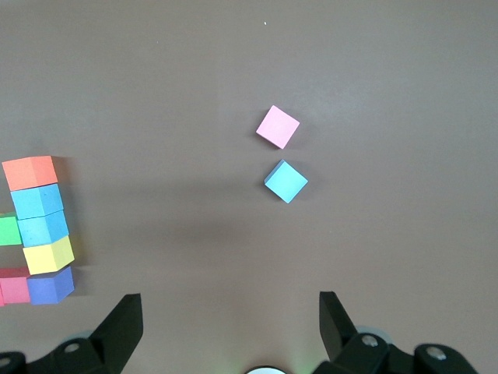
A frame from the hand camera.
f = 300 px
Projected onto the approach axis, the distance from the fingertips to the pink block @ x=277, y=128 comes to 42.7 cm.
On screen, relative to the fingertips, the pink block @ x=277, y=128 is higher.
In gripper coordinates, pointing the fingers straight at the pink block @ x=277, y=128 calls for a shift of 6.5 cm to the right and 12.5 cm up.
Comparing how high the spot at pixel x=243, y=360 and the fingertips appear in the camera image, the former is lower.
